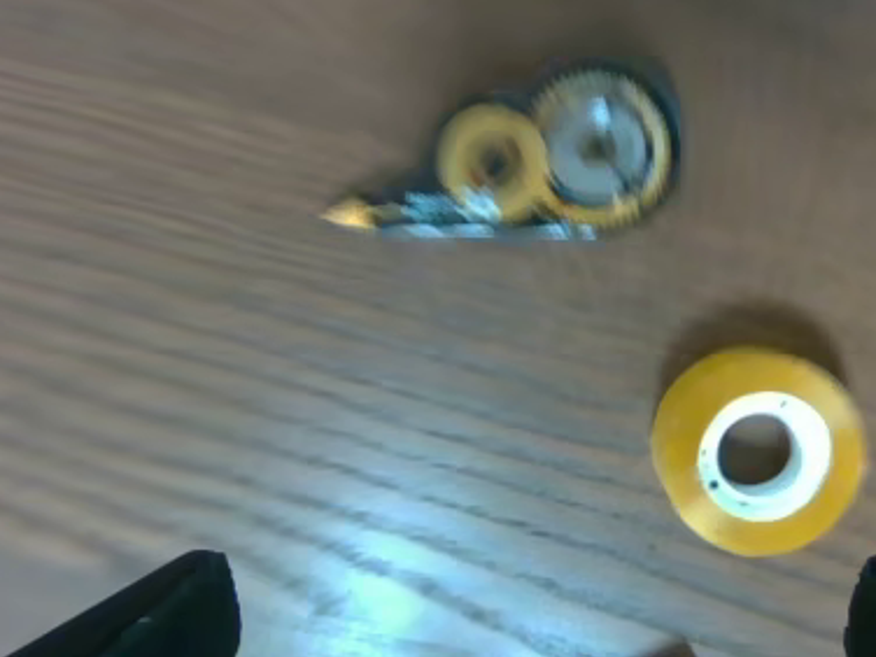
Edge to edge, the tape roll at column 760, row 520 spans 5.6 cm.
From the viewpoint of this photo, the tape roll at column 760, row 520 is 20.6 cm away.
